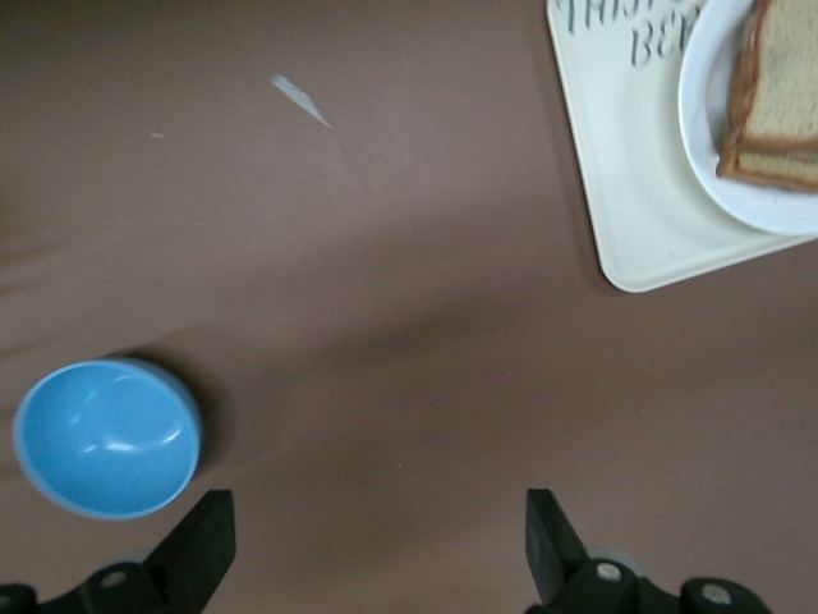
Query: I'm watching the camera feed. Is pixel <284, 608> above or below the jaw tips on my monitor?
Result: Below.
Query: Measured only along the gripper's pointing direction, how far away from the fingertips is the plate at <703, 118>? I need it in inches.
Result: 10.3 inches.
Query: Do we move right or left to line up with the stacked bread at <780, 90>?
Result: Right.
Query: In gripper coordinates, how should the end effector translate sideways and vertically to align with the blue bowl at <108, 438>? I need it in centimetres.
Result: Left: 24.9 centimetres, down: 6.6 centimetres.
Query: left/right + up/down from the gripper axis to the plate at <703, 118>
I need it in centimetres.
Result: Right: 25.1 centimetres, up: 20.1 centimetres.
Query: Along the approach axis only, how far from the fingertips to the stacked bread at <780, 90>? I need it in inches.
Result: 8.2 inches.
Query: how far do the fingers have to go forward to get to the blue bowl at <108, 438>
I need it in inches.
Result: 9.7 inches.
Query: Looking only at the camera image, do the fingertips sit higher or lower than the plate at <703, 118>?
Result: Lower.
